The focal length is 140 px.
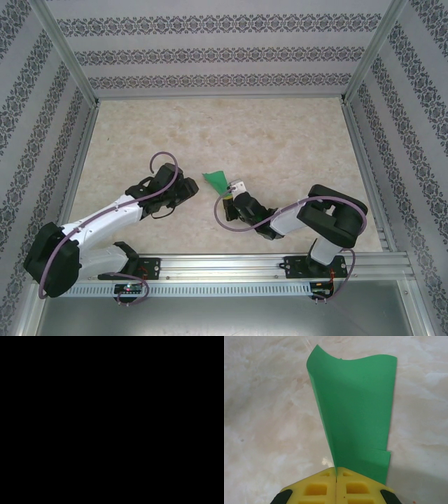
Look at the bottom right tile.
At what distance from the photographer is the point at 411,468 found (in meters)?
0.09

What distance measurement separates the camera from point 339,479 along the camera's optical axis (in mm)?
73

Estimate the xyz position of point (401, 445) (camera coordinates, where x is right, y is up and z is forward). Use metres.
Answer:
(0.049, -0.019, 0.103)

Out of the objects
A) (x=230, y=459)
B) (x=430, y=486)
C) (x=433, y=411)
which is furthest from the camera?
(x=230, y=459)

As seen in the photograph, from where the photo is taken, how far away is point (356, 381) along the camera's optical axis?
142 millimetres

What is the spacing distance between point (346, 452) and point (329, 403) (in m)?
0.06

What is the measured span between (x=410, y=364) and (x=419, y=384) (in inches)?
1.03

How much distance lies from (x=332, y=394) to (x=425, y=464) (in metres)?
0.10

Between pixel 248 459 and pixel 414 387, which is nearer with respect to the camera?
pixel 414 387

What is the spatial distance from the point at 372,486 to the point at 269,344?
302mm

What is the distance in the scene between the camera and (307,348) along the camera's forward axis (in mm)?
212

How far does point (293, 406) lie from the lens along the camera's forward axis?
162 millimetres

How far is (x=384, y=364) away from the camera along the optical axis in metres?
0.14

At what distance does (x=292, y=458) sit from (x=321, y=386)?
0.272 feet

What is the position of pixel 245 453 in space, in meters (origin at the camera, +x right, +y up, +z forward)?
(-0.100, -0.037, 0.153)

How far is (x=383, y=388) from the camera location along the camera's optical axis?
0.423 ft

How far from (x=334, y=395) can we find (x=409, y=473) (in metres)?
0.10

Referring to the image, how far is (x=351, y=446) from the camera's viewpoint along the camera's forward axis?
11.5cm

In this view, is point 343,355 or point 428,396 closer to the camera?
point 428,396

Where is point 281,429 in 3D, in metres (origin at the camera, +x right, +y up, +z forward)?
(-0.058, -0.011, 0.151)

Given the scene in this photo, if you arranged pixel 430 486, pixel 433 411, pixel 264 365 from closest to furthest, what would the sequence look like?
pixel 430 486 → pixel 433 411 → pixel 264 365

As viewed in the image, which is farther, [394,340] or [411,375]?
[394,340]

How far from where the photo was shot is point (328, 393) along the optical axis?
15.0 cm
